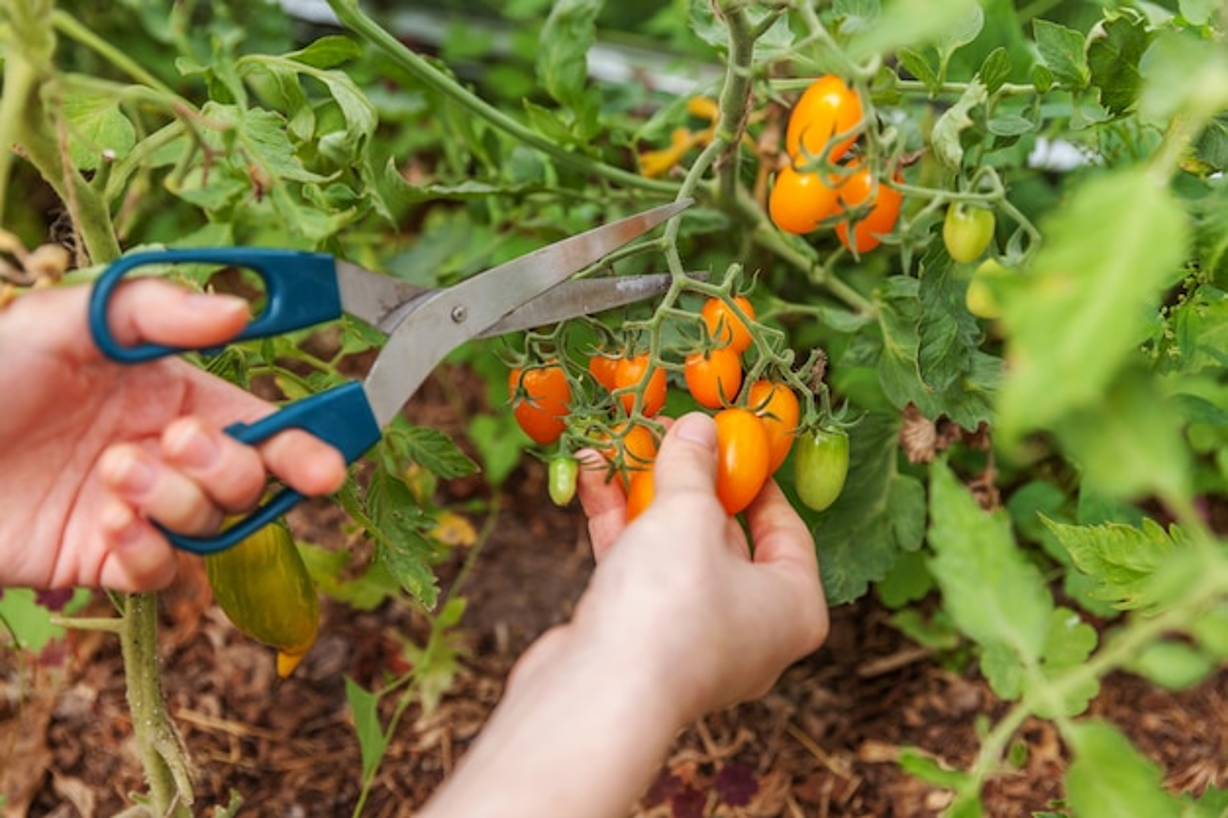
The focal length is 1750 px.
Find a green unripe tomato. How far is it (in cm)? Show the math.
Pixel: (267, 593)
Endpoints: (242, 542), (301, 660)
Size in pixels = √((301 − 242)² + (660 − 542)²) = 132 px
Physical size ≈ 4.8 cm
Depth = focal length × physical size / size in pixels = 1750 × 4.8 / 132 = 63.6 cm
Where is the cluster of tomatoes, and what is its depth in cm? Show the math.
Pixel: (713, 389)
Endpoints: (509, 393), (846, 440)
Size in pixels = √((846 − 509)² + (440 − 393)²) = 340 px
Physical size ≈ 12.0 cm
Depth = focal length × physical size / size in pixels = 1750 × 12.0 / 340 = 61.8 cm
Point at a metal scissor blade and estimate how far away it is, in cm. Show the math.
Pixel: (485, 306)
Endpoints: (363, 385), (689, 201)
Size in pixels = √((689 − 363)² + (385 − 201)²) = 374 px
Physical size ≈ 12.7 cm
Depth = focal length × physical size / size in pixels = 1750 × 12.7 / 374 = 59.4 cm
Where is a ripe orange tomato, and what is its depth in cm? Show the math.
Pixel: (740, 458)
Endpoints: (736, 512), (740, 409)
Size in pixels = √((740 − 736)² + (512 − 409)²) = 103 px
Physical size ≈ 3.6 cm
Depth = focal length × physical size / size in pixels = 1750 × 3.6 / 103 = 61.2 cm
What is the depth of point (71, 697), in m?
0.812
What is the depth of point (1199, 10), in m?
0.636
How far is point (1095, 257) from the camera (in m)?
0.427
